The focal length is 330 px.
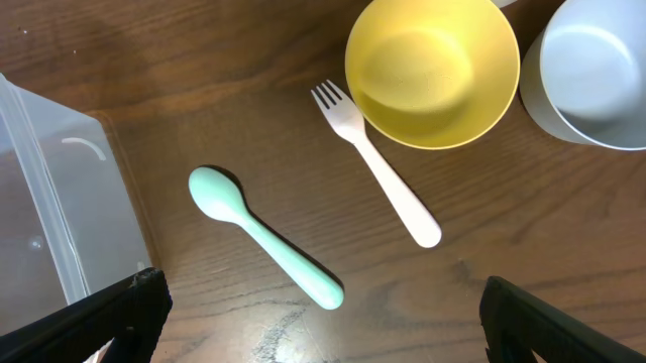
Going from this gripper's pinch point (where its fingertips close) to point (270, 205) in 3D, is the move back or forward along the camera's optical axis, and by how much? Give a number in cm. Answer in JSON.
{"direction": "forward", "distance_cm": 17.2}

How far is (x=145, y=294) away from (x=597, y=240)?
1.064 ft

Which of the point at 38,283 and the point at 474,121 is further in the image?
the point at 38,283

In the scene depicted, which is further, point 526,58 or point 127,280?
point 526,58

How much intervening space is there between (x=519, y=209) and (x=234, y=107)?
24.7cm

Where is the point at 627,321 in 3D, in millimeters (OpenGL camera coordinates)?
(247, -113, -261)

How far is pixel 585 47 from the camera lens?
264mm

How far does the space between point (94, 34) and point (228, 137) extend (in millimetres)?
144

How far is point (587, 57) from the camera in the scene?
10.40 inches

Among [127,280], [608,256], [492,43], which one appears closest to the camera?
[127,280]

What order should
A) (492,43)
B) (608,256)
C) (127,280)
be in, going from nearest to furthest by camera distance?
(127,280) < (492,43) < (608,256)

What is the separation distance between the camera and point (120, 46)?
0.892 ft

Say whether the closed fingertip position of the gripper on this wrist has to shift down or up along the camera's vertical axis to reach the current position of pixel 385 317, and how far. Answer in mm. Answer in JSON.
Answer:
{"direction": "down", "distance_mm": 76}

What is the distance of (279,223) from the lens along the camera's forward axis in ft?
0.875

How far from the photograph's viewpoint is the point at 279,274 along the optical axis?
0.872 ft

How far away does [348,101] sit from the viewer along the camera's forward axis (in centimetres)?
26.1

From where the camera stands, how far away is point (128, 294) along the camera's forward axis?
0.079 metres

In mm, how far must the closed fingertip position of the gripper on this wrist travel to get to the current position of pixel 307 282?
173

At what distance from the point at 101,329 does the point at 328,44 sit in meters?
0.253

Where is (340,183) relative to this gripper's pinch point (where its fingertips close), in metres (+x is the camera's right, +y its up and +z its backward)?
(0.017, 0.032, -0.172)

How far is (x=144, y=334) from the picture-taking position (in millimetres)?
86

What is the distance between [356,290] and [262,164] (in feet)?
0.418

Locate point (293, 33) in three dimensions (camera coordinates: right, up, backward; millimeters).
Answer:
(-22, 121, -271)

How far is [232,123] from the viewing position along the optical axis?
26.9cm

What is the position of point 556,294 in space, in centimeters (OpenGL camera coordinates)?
(19.2, -9.3, -26.2)

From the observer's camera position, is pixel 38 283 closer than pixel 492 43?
No

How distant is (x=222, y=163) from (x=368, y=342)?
0.615 feet
